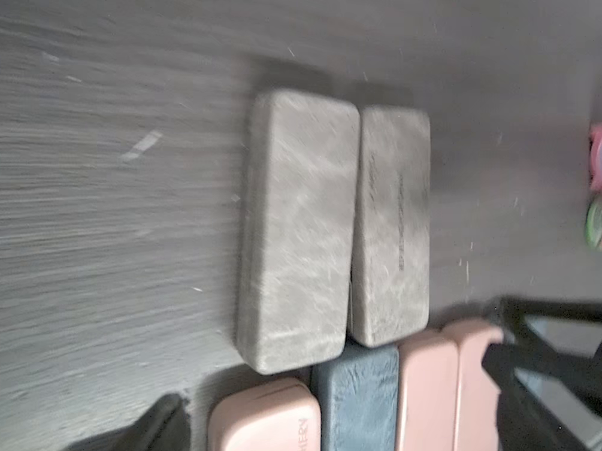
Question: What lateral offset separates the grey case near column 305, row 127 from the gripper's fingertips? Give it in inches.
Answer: About 0.7in to the left.

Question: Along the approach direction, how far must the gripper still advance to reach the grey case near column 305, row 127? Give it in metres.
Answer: Around 0.170m to go.

